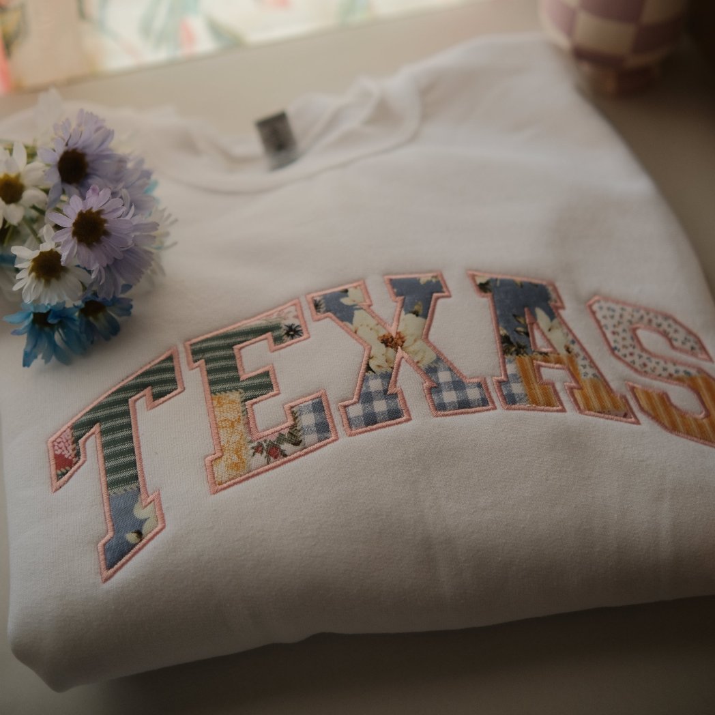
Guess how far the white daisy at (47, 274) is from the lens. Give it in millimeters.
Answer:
519 millimeters.
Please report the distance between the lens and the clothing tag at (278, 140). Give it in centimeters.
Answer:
66.4 centimeters.
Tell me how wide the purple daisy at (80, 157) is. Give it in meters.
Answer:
0.046 meters.
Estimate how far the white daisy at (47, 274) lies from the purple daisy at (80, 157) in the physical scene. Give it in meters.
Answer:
0.060 meters.
